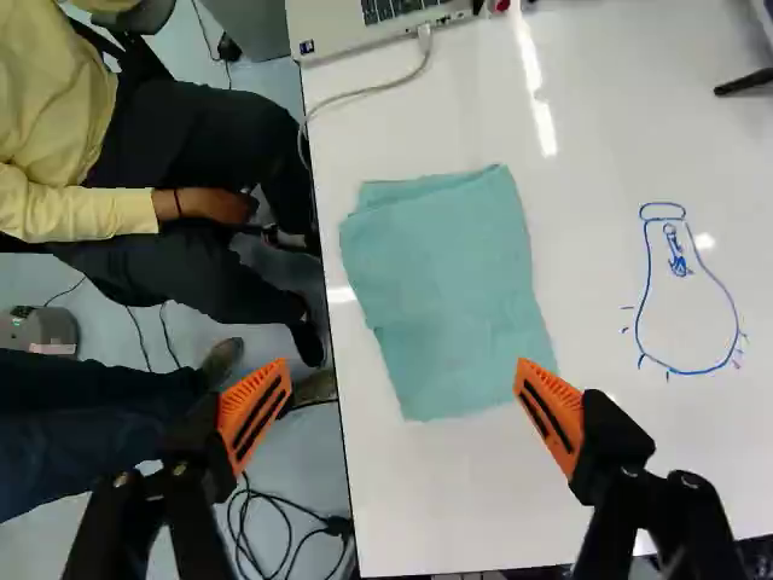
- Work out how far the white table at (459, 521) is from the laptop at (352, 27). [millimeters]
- 550 millimetres
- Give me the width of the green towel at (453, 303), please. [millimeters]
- 171 millimetres
